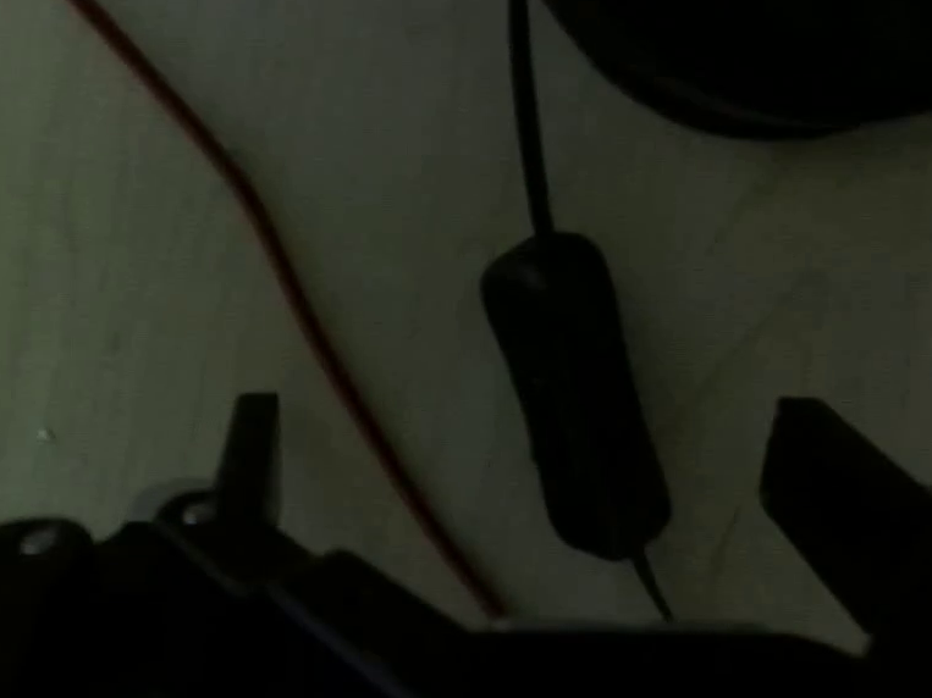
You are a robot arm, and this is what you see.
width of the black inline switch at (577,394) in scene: 0.019 m
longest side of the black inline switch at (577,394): 0.061 m
